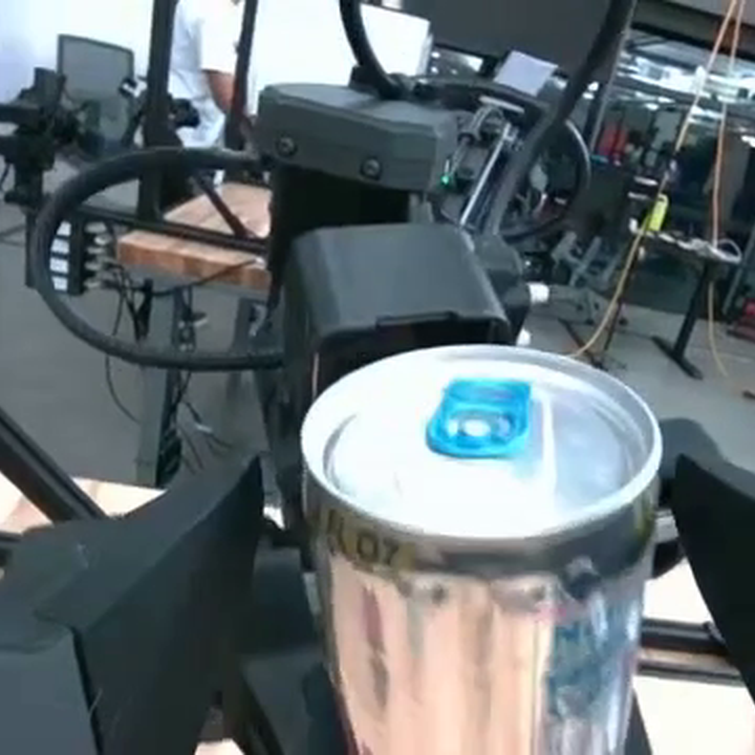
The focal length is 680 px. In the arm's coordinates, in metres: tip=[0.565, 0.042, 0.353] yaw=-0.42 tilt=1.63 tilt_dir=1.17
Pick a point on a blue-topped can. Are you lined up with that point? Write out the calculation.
Blue-topped can: at (481, 447)
Spot straight below the gripper: (485, 486)
Gap right in the picture: about -0.003 m
Gap up in the picture: about -0.006 m, after correcting for the viewing angle (in raw pixels, the point is above the landing spot)
Picture right, in the arm's axes = (cos(yaw), sin(yaw)) = (cos(-0.42), sin(-0.42)) = (0.913, -0.408)
Picture up, in the arm's axes = (-sin(yaw), cos(yaw)) = (0.408, 0.913)
Move = gap right * picture right + gap up * picture up = -0.003 * (0.913, -0.408) + (-0.006) * (0.408, 0.913) = (-0.005, -0.004) m
Target = tip + move = (0.565, 0.042) + (-0.005, -0.004) = (0.560, 0.038) m
Length of the move = sqrt((-0.005)^2 + (-0.004)^2) = 0.006 m
Lined up (within 0.02 m)? 0.006 < 0.02, so yes
